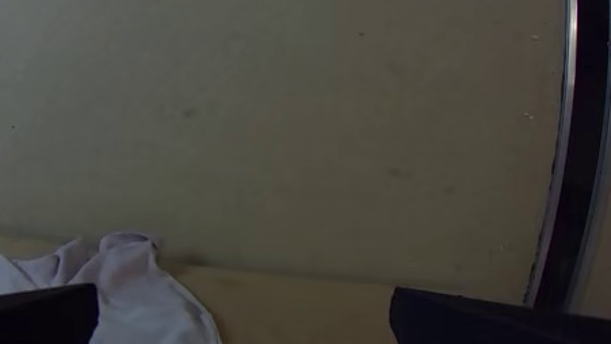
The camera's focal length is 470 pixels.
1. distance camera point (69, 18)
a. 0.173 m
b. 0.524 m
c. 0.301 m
b
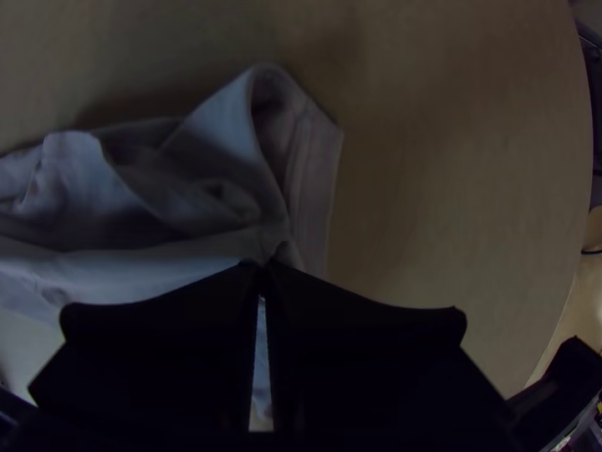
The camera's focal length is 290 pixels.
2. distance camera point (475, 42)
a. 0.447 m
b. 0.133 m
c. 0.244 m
b
